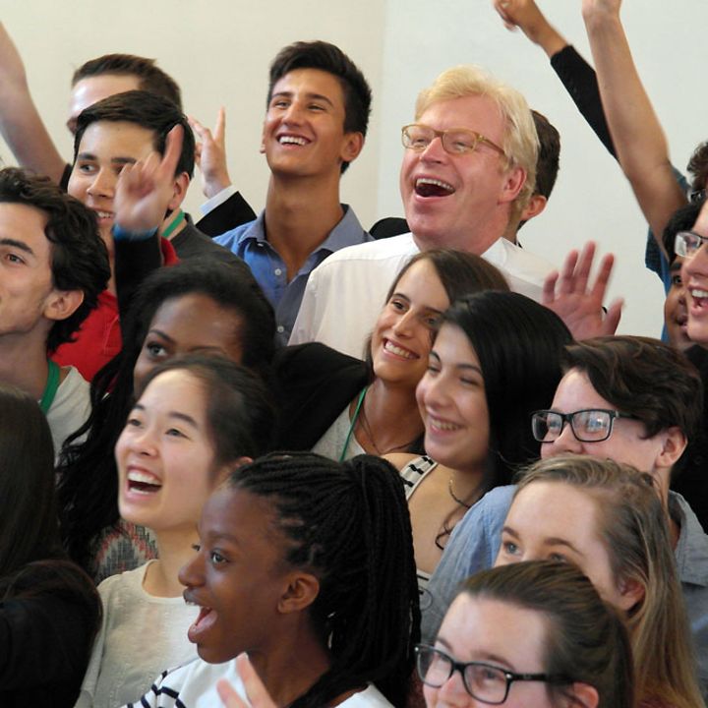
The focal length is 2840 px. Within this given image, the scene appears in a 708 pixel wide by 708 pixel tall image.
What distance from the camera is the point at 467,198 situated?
5766 millimetres

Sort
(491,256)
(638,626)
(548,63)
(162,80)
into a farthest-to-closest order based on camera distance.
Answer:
(548,63), (162,80), (491,256), (638,626)

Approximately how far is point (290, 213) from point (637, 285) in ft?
4.91

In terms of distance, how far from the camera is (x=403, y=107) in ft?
30.8

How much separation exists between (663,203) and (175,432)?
1459 mm

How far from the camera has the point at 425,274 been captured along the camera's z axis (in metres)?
4.71

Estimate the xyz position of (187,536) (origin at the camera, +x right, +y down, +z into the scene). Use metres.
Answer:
(-0.24, 0.26, 4.06)

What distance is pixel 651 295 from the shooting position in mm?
7730

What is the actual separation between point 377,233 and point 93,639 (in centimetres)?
339

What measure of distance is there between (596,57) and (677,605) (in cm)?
225

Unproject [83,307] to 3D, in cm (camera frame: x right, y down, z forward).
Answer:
(-50, -9, 522)

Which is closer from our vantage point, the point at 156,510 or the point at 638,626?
the point at 638,626

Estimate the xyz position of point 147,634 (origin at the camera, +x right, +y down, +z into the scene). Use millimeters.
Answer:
(-288, 390, 3942)

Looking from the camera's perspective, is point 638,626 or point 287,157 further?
point 287,157

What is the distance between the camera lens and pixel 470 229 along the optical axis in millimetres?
5781

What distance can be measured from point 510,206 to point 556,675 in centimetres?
333

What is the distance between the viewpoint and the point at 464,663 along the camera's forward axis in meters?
2.75

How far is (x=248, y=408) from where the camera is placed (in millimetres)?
4244

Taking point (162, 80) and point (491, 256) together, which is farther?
point (162, 80)

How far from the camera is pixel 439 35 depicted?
8979 millimetres

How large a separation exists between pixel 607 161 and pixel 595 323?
328cm

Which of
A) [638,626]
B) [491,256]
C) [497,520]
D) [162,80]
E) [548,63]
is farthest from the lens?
[548,63]

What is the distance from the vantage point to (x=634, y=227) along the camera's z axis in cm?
782
